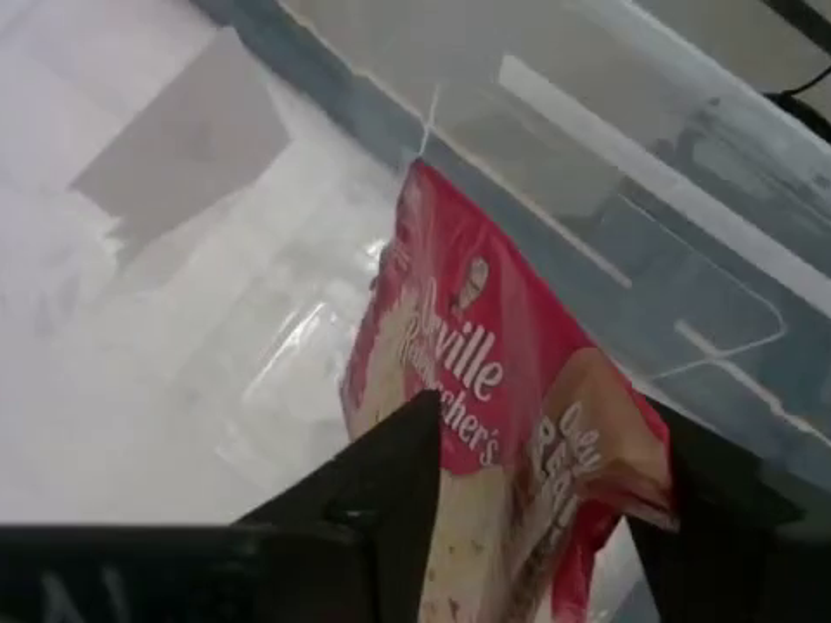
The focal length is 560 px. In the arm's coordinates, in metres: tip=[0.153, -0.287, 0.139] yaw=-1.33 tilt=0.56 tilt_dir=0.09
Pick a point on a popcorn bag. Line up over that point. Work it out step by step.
Popcorn bag: at (556, 438)
Going straight down, the gripper lands at: (521, 409)
Gap right in the image ≈ 0.001 m
Gap up in the image ≈ -0.004 m
Image right, in the arm's axes = (cos(yaw), sin(yaw)) = (cos(-1.33), sin(-1.33)) = (0.238, -0.971)
Image up, in the arm's axes = (-sin(yaw), cos(yaw)) = (0.971, 0.238)
Move = gap right · image right + gap up · image up = 0.001 · (0.238, -0.971) + (-0.004) · (0.971, 0.238) = (-0.004, -0.002) m
Goal = tip + move = (0.153, -0.287) + (-0.004, -0.002) = (0.149, -0.289) m
Length of the move = √((-0.004)² + (-0.002)²) = 0.004 m
Lined up before moving (within 0.02 m)? 0.004 < 0.02, so yes
